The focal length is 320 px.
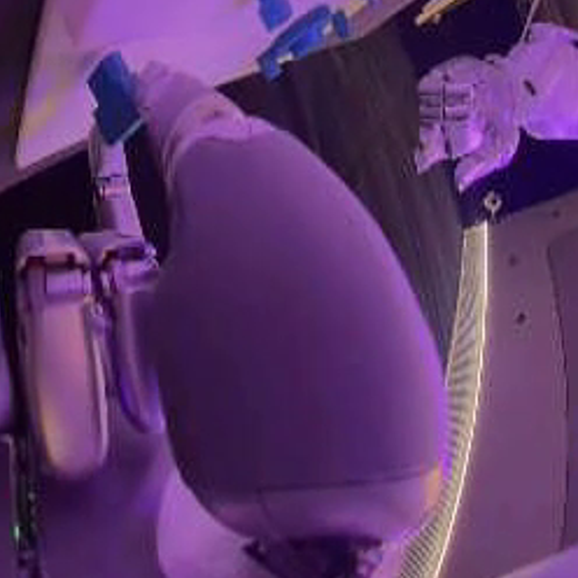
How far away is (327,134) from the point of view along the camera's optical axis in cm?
107.0

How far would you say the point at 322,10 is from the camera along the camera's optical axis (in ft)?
0.729

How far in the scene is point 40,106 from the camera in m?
0.083

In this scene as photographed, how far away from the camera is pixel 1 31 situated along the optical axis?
45 millimetres

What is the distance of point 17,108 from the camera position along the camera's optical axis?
8.2 centimetres

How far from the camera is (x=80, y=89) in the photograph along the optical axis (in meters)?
0.096

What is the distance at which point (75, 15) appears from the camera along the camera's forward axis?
0.156 ft

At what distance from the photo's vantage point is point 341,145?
1.132 meters

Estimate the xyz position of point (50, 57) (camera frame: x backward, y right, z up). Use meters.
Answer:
(-0.063, -0.070, 0.055)

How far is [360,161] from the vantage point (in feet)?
4.048

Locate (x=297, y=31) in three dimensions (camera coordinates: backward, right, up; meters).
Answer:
(-0.223, 0.016, 0.165)
